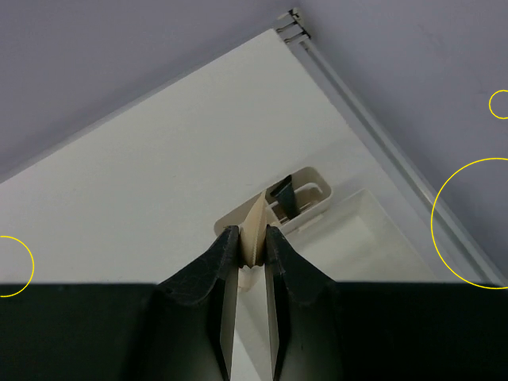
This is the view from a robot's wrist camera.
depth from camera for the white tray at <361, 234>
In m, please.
0.421

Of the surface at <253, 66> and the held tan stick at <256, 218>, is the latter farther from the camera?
Nope.

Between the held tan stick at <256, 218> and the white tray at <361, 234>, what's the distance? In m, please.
0.326

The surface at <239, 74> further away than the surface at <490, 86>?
Yep.

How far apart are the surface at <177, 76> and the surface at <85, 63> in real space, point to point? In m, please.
0.157

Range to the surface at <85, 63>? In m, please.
0.481

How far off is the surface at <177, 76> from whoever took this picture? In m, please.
0.580

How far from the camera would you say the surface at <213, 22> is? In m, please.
0.523

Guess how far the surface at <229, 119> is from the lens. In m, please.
0.519

